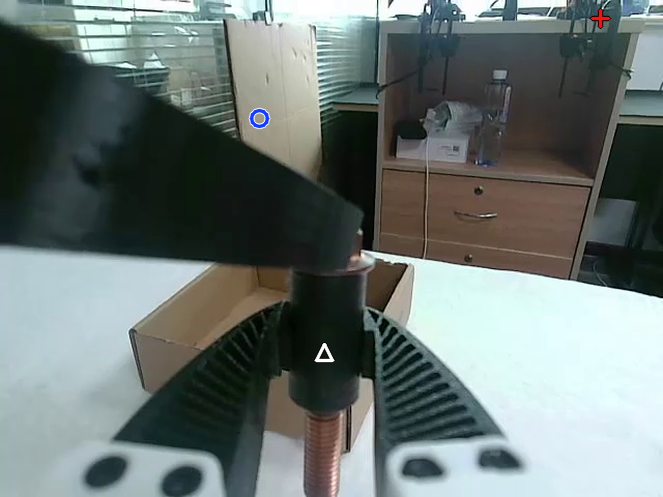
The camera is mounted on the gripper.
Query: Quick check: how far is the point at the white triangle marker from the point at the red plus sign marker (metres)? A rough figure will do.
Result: 1.5 metres or so.
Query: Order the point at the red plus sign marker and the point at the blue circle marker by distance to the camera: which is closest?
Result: That would be the point at the red plus sign marker.
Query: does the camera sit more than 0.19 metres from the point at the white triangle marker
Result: no
